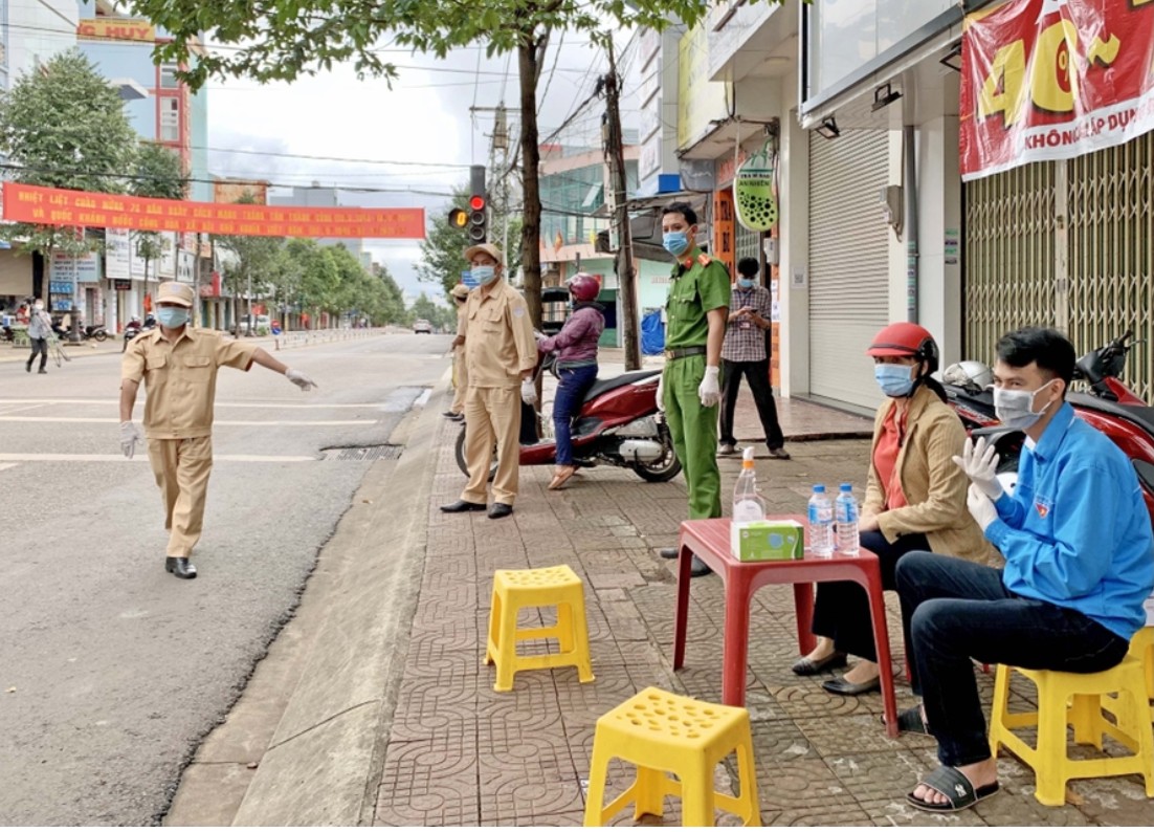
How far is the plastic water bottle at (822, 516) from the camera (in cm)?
342.6
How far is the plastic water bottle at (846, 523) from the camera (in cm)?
343.8
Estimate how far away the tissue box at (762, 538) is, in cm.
333.0
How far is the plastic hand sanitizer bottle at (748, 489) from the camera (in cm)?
366.0
